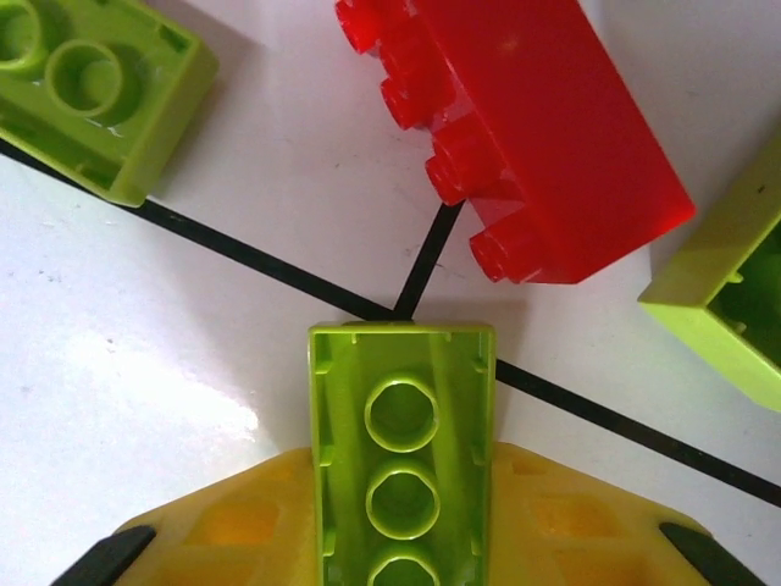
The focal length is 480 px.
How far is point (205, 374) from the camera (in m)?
0.10
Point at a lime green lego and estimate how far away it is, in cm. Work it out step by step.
Pixel: (403, 391)
Edge pixels: (314, 454), (491, 454)
Apparent span = 491 - 314 = 177 px
Physical span: about 2.8 cm
Depth = focal length * physical span / apparent span = 480 * 2.8 / 177 = 7.6 cm
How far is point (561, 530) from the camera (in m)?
0.07
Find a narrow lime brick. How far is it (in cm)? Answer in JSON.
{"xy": [696, 286], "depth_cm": 7.8}
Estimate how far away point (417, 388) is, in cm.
7.8
